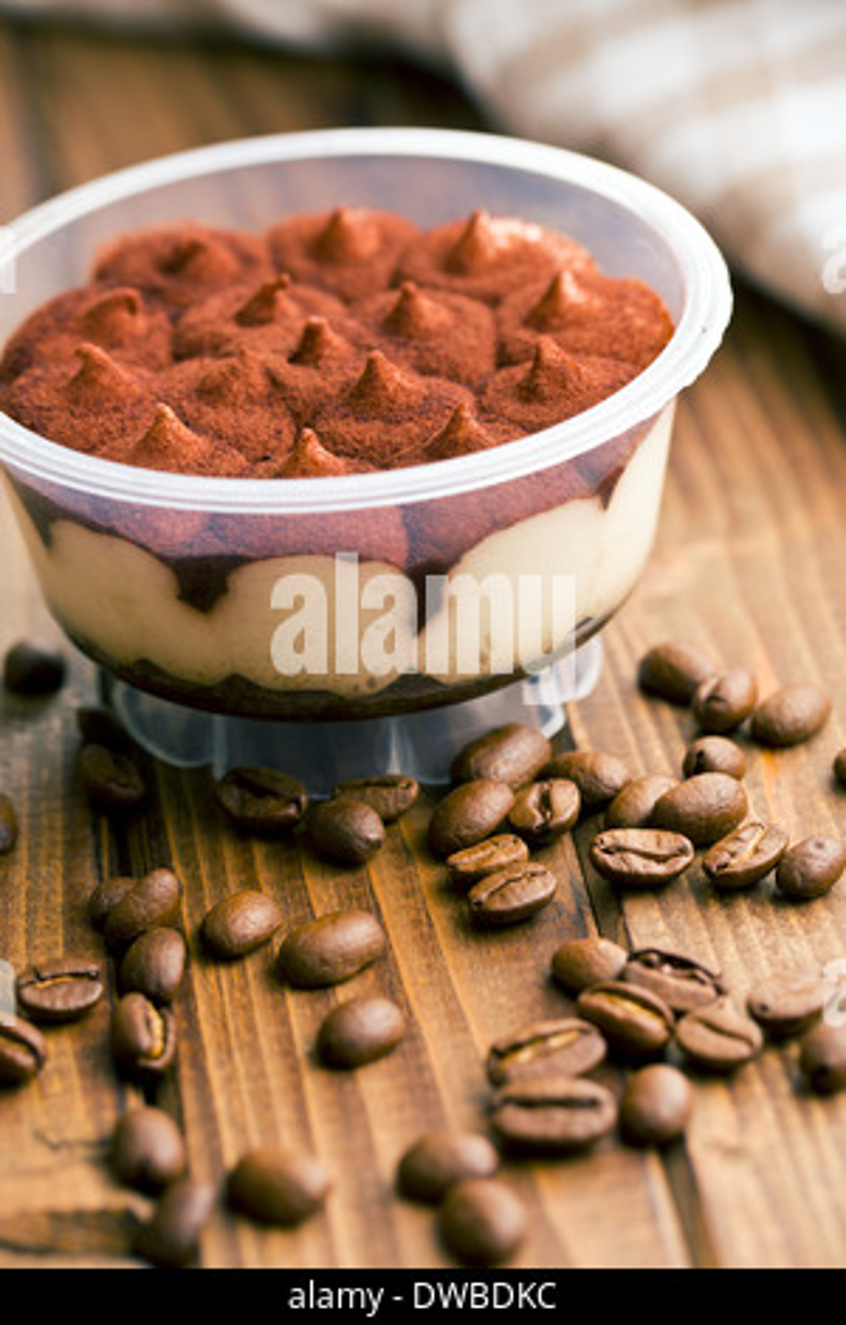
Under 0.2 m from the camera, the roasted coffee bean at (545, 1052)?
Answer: no
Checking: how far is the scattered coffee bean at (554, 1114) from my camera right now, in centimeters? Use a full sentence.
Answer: The depth of the scattered coffee bean at (554, 1114) is 24.0 cm.
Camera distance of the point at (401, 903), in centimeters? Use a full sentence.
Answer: From the lens, the point at (401, 903) is about 27.2 cm away.
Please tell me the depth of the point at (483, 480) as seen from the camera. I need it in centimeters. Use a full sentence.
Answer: The distance between the lens and the point at (483, 480) is 26.0 cm.
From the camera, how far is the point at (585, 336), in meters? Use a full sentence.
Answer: From the lens, the point at (585, 336) is about 0.289 m away.
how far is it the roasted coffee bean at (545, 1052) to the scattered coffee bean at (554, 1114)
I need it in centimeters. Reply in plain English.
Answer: Straight-line distance, the roasted coffee bean at (545, 1052) to the scattered coffee bean at (554, 1114): 0.9 cm.
